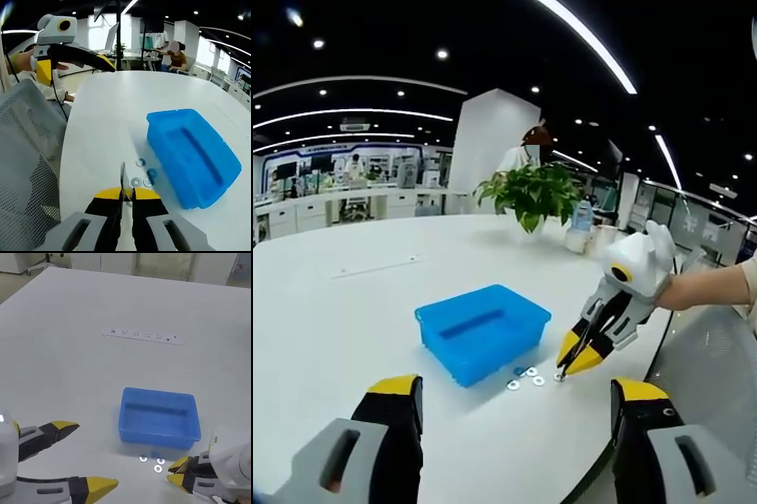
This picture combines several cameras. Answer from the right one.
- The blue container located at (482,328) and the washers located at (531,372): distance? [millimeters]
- I get 112 mm.
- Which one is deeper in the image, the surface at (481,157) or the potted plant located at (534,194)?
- I'd go with the surface at (481,157).
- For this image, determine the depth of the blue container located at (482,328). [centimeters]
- Its depth is about 34.0 cm.
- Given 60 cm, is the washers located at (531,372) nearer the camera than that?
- Yes.
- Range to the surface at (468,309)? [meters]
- It's about 0.346 m away.
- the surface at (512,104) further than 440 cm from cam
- No.
